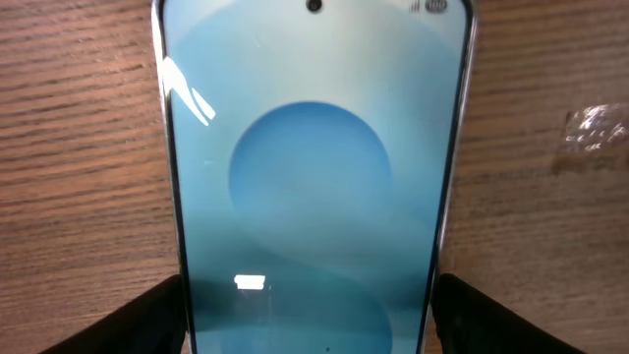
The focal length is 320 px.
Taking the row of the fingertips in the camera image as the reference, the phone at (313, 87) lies above it.
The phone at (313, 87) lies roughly 6cm from the fingertips.
